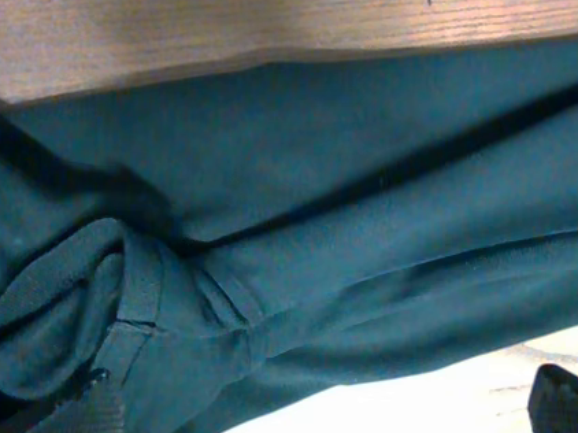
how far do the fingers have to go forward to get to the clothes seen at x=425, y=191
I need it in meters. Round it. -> Close to 0.14 meters.
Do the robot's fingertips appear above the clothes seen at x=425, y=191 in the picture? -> No.
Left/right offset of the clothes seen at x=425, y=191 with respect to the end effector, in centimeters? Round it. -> From here, 5 centimeters to the right.
